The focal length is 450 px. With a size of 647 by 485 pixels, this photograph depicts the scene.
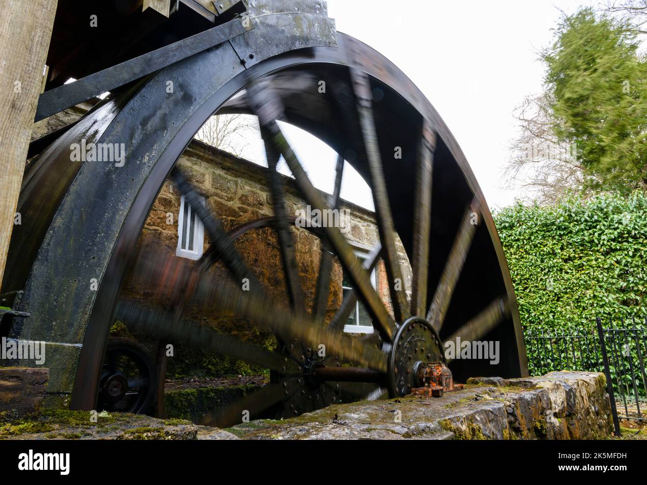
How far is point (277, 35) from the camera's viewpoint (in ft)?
7.37

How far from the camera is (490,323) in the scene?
155 inches

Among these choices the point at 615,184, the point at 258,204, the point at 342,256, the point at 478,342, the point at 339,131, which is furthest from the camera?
the point at 615,184

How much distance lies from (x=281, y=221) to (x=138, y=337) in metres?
2.08

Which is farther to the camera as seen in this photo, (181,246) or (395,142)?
(181,246)

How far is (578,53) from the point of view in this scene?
26.2ft

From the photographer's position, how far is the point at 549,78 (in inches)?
332

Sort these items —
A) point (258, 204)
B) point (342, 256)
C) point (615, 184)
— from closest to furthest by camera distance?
1. point (342, 256)
2. point (258, 204)
3. point (615, 184)

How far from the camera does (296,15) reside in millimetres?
2416

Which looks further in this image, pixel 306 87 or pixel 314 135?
pixel 314 135

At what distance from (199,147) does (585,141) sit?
6.99 metres

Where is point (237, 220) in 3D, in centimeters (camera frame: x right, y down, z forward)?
(-95, -25, 495)

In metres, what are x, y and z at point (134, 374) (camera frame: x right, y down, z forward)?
(-1.53, 1.06, 3.59)

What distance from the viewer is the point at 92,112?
214cm

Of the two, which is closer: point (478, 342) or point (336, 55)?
point (336, 55)

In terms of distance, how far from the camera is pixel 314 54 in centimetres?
251

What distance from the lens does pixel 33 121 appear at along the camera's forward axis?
4.11ft

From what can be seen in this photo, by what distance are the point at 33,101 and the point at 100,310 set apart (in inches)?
24.8

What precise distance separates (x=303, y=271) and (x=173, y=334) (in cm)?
303

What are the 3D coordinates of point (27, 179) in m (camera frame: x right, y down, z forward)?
(-1.27, -0.27, 1.92)

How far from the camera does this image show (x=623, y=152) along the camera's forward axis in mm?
7652

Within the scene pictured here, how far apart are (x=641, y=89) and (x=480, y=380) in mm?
6883

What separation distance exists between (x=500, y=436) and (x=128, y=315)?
204cm
